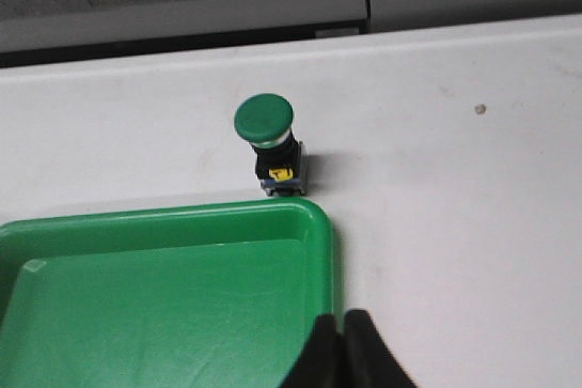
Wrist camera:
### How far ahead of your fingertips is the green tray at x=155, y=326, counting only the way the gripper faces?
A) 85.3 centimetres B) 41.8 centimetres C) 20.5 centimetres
C

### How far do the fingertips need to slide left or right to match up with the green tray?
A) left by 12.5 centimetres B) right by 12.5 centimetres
A

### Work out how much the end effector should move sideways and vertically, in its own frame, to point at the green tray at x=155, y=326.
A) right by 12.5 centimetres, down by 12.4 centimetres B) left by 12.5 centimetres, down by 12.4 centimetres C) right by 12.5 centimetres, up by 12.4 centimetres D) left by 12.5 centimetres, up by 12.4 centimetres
B

